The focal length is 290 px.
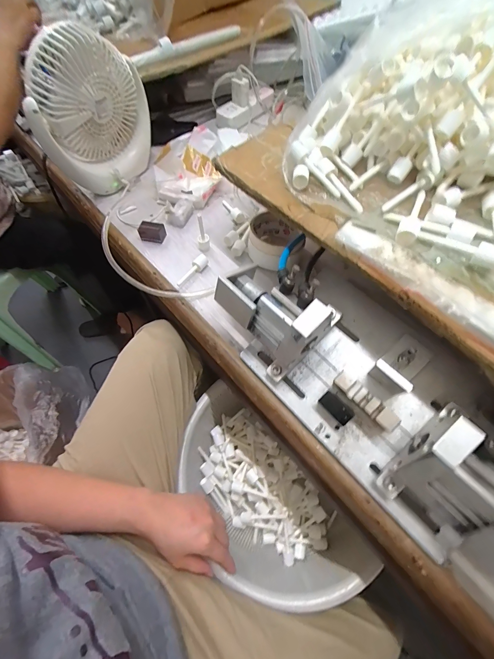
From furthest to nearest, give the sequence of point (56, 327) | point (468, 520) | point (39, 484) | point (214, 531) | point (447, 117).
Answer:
point (56, 327), point (214, 531), point (39, 484), point (447, 117), point (468, 520)

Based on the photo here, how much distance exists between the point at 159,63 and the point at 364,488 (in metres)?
0.77

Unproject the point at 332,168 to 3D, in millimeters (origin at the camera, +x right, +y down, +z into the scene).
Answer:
(98, -184, 328)

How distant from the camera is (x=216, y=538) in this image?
370 mm

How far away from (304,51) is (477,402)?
76.4cm

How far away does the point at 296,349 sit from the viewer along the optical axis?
303 millimetres

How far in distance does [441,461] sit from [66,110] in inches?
25.69

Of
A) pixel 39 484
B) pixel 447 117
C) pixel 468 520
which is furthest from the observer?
pixel 39 484

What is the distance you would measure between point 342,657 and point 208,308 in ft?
1.62

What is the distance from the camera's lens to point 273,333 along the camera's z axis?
0.32m

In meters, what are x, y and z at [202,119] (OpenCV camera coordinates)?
(-0.107, -0.501, 0.686)

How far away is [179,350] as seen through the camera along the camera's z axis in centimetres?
44.4

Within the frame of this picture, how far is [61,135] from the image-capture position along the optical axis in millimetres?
445

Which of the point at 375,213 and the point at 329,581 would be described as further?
the point at 329,581

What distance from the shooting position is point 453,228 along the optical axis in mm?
270

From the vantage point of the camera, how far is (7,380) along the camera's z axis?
658 mm

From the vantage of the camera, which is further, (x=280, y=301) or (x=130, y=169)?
(x=130, y=169)

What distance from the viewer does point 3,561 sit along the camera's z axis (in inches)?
7.88

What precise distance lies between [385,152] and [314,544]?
0.60 m

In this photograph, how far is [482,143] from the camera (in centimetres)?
27.1

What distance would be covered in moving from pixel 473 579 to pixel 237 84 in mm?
866

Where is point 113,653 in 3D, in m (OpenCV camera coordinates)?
(-0.091, 0.220, 0.195)

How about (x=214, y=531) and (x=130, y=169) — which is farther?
(x=130, y=169)
